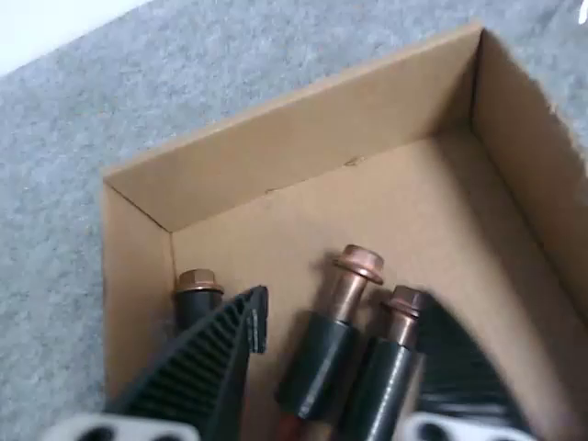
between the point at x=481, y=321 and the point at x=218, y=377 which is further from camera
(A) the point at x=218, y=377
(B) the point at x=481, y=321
(B) the point at x=481, y=321
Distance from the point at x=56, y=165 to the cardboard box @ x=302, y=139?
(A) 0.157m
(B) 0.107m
(A) 0.157m
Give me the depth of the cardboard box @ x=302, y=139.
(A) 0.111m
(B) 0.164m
(B) 0.164m
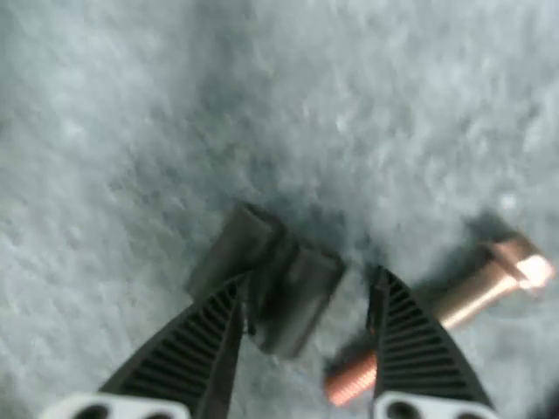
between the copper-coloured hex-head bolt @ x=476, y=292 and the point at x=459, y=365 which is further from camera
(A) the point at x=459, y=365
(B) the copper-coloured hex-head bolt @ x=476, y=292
(B) the copper-coloured hex-head bolt @ x=476, y=292
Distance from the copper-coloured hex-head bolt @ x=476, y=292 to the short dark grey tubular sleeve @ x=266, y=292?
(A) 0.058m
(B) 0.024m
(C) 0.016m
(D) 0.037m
(A) 0.058m
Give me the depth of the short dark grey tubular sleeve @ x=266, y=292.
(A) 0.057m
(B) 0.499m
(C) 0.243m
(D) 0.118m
(D) 0.118m
